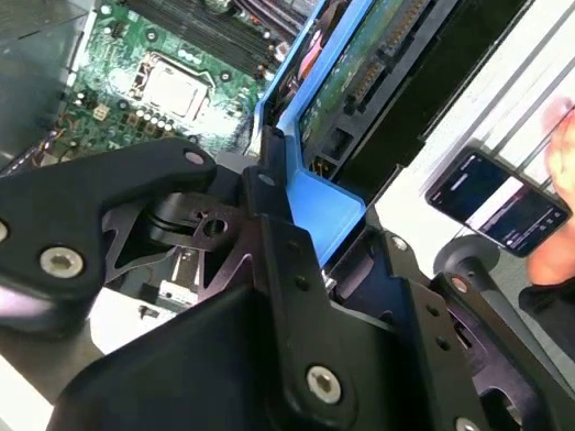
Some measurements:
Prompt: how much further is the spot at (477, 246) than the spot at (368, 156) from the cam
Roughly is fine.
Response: 396 mm

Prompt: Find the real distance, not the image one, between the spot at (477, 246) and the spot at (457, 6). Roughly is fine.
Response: 467 mm

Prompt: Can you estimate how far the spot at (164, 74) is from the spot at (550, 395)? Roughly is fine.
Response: 386 mm

